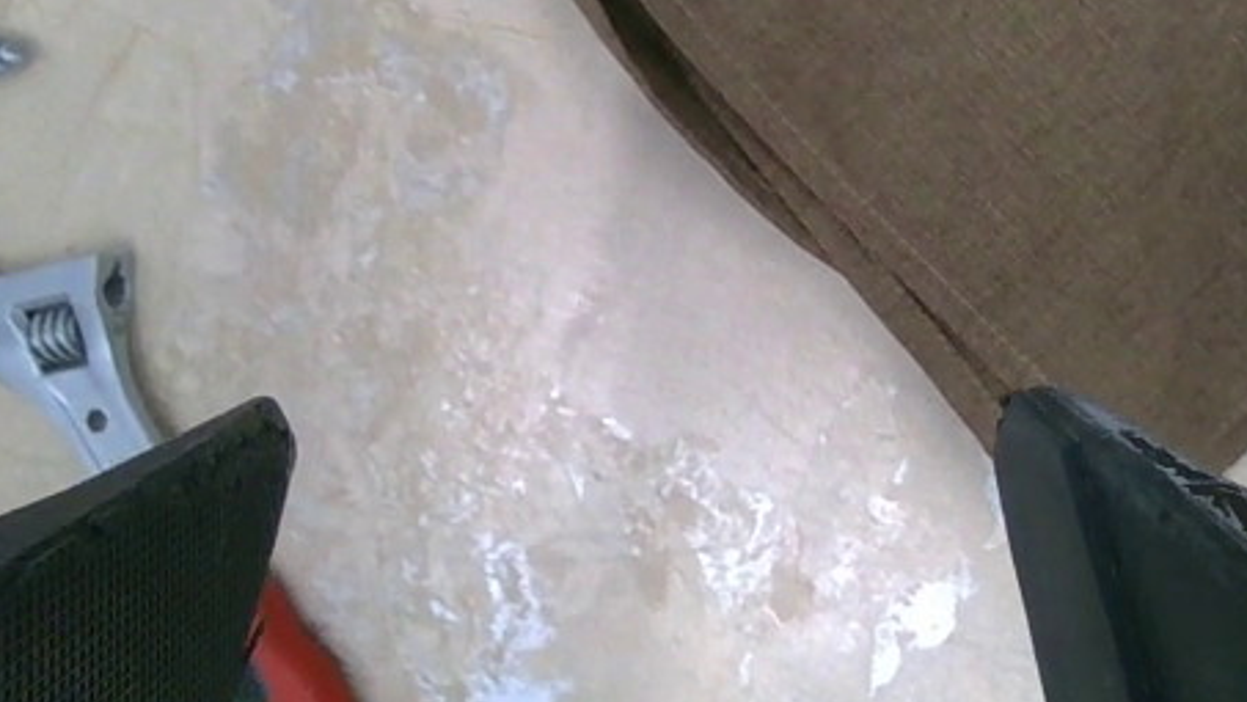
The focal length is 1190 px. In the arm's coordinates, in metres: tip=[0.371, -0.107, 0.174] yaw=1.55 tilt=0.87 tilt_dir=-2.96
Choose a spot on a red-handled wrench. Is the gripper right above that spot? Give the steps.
Red-handled wrench: pixel (28, 326)
Spot straight below the gripper: (832, 338)
Offset right in the image ~ -0.226 m
Offset up in the image ~ -0.001 m
Image right, in the arm's axes = (cos(yaw), sin(yaw)) = (cos(1.55), sin(1.55)) = (0.021, 1.000)
Image up, in the arm's axes = (-sin(yaw), cos(yaw)) = (-1.000, 0.021)
Move = offset right * image right + offset up * image up = -0.226 * (0.021, 1.000) + (-0.001) * (-1.000, 0.021) = (-0.004, -0.226) m
Target = tip + move = (0.371, -0.107) + (-0.004, -0.226) = (0.367, -0.333) m
Length of the move = sqrt((-0.004)**2 + (-0.226)**2) = 0.226 m
Lined up (within 0.02 m)? 0.226 >= 0.02, so no
